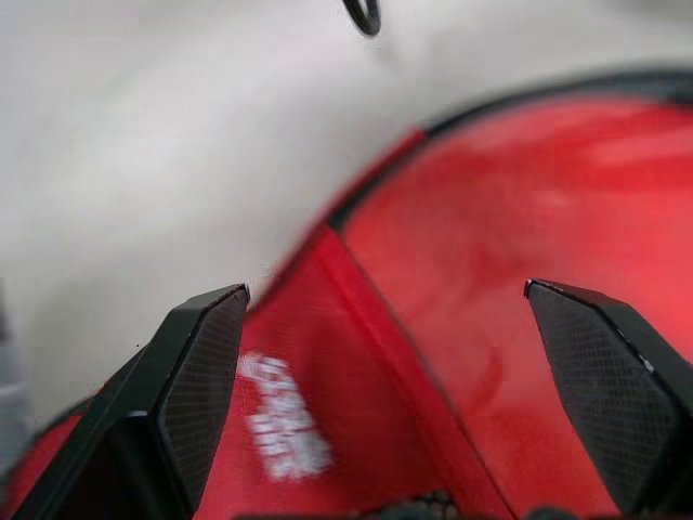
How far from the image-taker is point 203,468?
74 mm

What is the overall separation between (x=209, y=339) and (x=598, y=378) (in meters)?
0.07

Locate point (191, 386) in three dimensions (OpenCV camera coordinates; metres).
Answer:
(-0.024, 0.020, 0.069)

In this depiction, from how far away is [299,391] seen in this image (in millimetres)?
139

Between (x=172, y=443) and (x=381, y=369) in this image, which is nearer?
(x=172, y=443)

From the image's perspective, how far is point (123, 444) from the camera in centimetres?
5.8

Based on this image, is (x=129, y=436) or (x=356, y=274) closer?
(x=129, y=436)

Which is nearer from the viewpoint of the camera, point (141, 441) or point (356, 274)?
point (141, 441)

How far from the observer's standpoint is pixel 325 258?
6.35 inches

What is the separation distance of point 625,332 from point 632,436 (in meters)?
0.02

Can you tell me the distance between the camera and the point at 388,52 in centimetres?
20.6

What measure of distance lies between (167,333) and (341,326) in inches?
3.26

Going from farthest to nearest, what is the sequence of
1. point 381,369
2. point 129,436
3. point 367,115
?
point 367,115
point 381,369
point 129,436

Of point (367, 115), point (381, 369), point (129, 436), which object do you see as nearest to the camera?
point (129, 436)

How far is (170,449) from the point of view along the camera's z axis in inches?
2.44

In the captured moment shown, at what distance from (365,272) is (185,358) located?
9.6 centimetres

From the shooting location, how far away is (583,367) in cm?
8.1

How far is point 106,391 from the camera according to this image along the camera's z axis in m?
0.06

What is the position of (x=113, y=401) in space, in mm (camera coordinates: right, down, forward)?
(-33, 20, 61)

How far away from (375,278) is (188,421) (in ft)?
0.32

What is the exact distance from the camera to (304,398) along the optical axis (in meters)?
0.14

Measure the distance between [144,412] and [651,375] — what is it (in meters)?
0.07

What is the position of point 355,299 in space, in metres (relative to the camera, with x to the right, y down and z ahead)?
(0.005, 0.014, 0.153)
